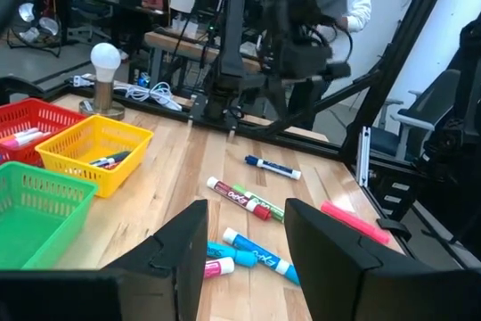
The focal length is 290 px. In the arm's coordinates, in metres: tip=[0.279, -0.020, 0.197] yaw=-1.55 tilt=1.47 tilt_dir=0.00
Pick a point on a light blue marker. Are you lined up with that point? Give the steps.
Light blue marker: pixel (285, 268)
Spot straight below the gripper: below the image
Offset right in the image ≈ 0.110 m
Offset up in the image ≈ 0.180 m
Image right, in the arm's axes = (cos(yaw), sin(yaw)) = (cos(-1.55), sin(-1.55)) = (0.021, -1.000)
Image up, in the arm's axes = (-sin(yaw), cos(yaw)) = (1.000, 0.021)
Move = offset right · image right + offset up · image up = 0.110 · (0.021, -1.000) + 0.180 · (1.000, 0.021) = (0.182, -0.106) m
Target = tip + move = (0.279, -0.020) + (0.182, -0.106) = (0.461, -0.126) m
Length of the move = √(0.182² + (-0.106)²) = 0.211 m
Lined up (within 0.02 m)? 0.211 ≥ 0.02, so no
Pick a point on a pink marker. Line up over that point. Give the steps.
Pink marker: pixel (219, 267)
Spot straight below the gripper: below the image
Offset right in the image ≈ 0.024 m
Offset up in the image ≈ 0.163 m
Image right, in the arm's axes = (cos(yaw), sin(yaw)) = (cos(-1.55), sin(-1.55)) = (0.021, -1.000)
Image up, in the arm's axes = (-sin(yaw), cos(yaw)) = (1.000, 0.021)
Move = offset right · image right + offset up · image up = 0.024 · (0.021, -1.000) + 0.163 · (1.000, 0.021) = (0.164, -0.021) m
Target = tip + move = (0.279, -0.020) + (0.164, -0.021) = (0.443, -0.041) m
Length of the move = √(0.164² + (-0.021)²) = 0.165 m
Lined up to begin with (within 0.02 m)? 0.165 ≥ 0.02, so no
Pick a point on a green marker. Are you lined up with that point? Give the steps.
Green marker: pixel (277, 212)
Spot straight below the gripper: below the image
Offset right in the image ≈ 0.117 m
Offset up in the image ≈ 0.296 m
Image right, in the arm's axes = (cos(yaw), sin(yaw)) = (cos(-1.55), sin(-1.55)) = (0.021, -1.000)
Image up, in the arm's axes = (-sin(yaw), cos(yaw)) = (1.000, 0.021)
Move = offset right · image right + offset up · image up = 0.117 · (0.021, -1.000) + 0.296 · (1.000, 0.021) = (0.298, -0.111) m
Target = tip + move = (0.279, -0.020) + (0.298, -0.111) = (0.577, -0.131) m
Length of the move = √(0.298² + (-0.111)²) = 0.318 m
Lined up (within 0.02 m)? 0.318 ≥ 0.02, so no
